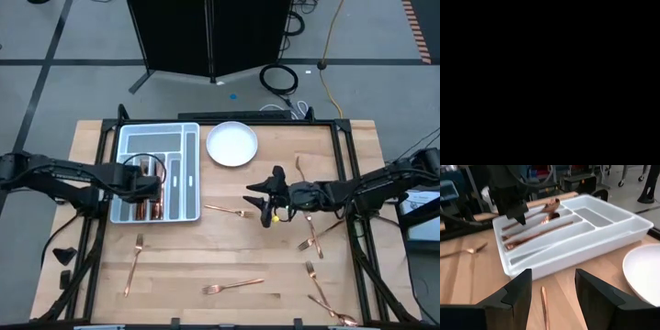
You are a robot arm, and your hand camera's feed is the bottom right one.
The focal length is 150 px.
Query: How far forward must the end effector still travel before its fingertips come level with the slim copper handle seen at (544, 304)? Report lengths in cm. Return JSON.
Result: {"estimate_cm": 13.3}
